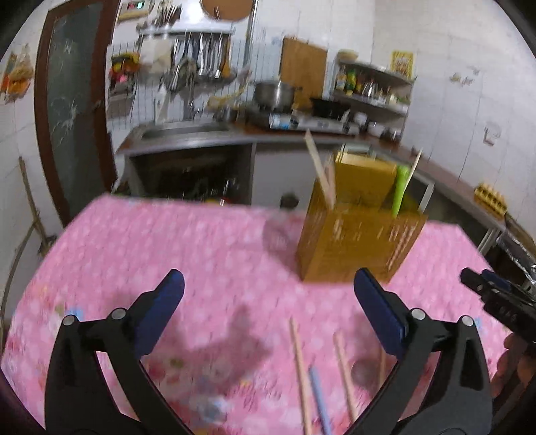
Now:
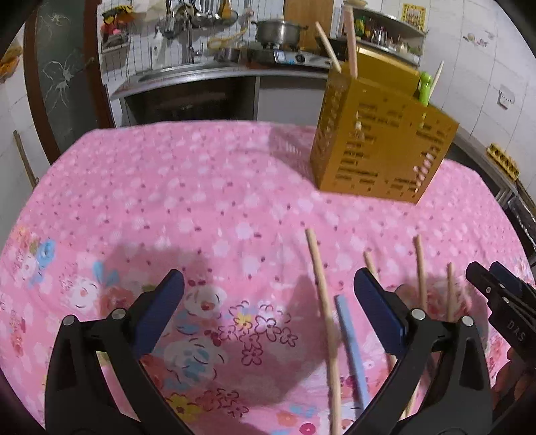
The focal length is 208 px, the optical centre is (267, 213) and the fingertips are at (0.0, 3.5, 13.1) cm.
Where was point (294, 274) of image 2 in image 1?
[280, 352]
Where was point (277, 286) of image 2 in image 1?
[268, 360]
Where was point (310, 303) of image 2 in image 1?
[290, 371]
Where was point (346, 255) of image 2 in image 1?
[318, 338]
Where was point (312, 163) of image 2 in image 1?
[298, 257]
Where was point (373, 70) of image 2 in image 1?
[352, 177]
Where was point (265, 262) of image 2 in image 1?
[259, 344]
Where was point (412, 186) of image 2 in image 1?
[383, 270]
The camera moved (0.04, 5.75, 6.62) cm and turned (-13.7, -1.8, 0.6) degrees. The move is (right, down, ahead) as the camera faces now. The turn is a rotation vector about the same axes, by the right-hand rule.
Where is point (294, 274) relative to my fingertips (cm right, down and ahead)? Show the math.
In image 1: (280, 352)
Lens distortion: too large to triangulate
Depth ≈ 15.7 cm
Right of the camera ≈ 2.1 cm
Down from the camera ≈ 4.8 cm
From the fingertips = (right, down, depth) - fingertips = (2.1, 4.8, 15.7) - (0.0, 3.5, 13.1) = (2.1, 1.3, 2.6) cm
Between the fingers? no
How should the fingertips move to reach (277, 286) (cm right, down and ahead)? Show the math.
In image 1: (268, 360)
Lens distortion: too large to triangulate
Depth ≈ 14.9 cm
Right of the camera ≈ 0.8 cm
Down from the camera ≈ 5.5 cm
From the fingertips = (right, down, depth) - fingertips = (0.8, 5.5, 14.9) - (0.0, 3.5, 13.1) = (0.8, 2.0, 1.8) cm
Between the fingers? no
